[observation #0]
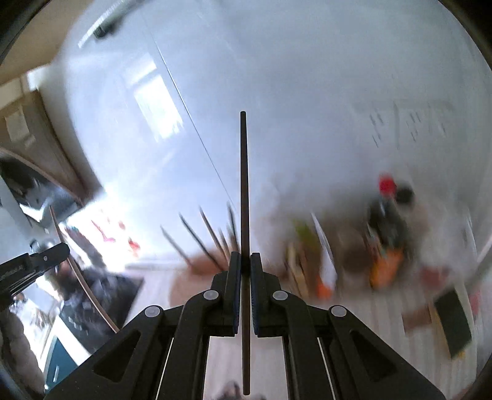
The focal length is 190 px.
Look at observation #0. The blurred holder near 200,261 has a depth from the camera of 28.9 cm.
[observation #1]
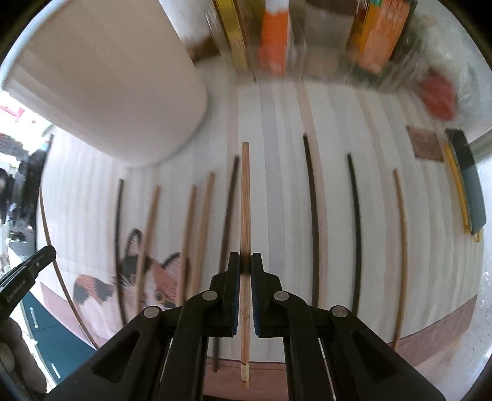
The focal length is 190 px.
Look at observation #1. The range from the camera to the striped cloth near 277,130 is 18.2 cm.
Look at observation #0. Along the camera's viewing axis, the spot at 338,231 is 37.0 cm out.
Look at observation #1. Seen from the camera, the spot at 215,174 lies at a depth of 18.7 cm.
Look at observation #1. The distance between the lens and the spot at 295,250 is 16.7 cm.
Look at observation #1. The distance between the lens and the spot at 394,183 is 15.8 cm.
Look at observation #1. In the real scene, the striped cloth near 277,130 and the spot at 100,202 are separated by 24.5 cm, point to point.
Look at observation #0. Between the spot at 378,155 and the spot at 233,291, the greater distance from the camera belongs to the spot at 378,155.
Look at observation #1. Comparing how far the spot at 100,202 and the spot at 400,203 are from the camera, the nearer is the spot at 400,203.
